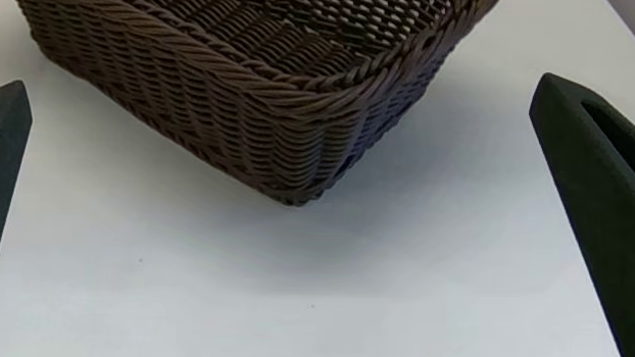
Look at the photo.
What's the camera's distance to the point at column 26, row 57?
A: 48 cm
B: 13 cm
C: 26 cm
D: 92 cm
A
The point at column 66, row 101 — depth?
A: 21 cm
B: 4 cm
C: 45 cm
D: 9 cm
C
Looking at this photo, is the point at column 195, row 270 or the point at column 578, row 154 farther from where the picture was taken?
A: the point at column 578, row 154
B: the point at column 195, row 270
B
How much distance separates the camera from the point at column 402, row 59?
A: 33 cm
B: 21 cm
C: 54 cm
A
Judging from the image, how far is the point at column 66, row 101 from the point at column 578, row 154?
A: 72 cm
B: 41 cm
B
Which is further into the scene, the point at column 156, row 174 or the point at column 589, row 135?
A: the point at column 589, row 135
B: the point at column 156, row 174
B
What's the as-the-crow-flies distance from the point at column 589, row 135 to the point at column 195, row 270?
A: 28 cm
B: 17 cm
A
